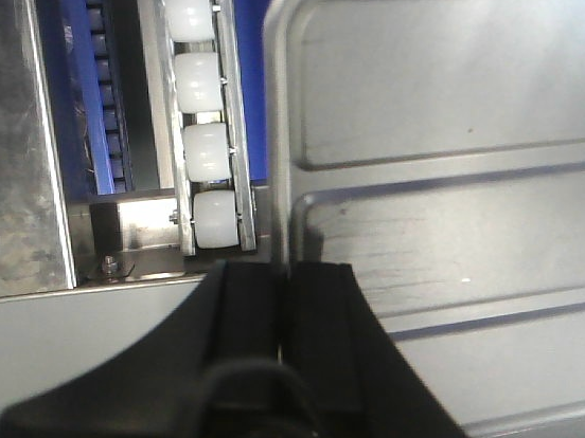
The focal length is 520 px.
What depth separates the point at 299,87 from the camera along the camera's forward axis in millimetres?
117

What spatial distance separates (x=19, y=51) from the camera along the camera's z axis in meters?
0.217

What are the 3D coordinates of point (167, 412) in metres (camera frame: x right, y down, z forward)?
(-0.014, 0.022, 0.061)

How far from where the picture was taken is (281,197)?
0.124m

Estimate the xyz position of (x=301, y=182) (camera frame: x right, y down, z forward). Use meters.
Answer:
(0.002, -0.009, 0.125)

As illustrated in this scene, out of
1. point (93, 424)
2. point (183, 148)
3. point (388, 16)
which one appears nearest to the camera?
point (93, 424)

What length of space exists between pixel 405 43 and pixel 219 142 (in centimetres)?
15.2

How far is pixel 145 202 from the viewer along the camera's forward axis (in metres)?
0.278

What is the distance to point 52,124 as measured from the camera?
8.93 inches

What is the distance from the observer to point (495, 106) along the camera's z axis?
0.132m

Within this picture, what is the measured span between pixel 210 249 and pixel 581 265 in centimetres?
16.8

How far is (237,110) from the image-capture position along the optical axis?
0.261 metres

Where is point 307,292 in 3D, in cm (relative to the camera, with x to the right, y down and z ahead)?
(0.3, 1.4, 10.1)

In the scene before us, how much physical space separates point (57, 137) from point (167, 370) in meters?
0.191

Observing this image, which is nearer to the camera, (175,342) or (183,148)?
(175,342)

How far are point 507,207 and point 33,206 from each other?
0.636 feet

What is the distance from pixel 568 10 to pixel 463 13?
28 millimetres

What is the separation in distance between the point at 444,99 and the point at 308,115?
0.035 m

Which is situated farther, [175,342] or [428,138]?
[428,138]

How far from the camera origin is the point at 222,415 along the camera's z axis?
0.069 meters

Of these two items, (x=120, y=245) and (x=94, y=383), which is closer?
(x=94, y=383)

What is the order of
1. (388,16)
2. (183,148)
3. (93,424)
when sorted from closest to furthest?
(93,424) → (388,16) → (183,148)

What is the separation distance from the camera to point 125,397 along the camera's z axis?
0.206 ft
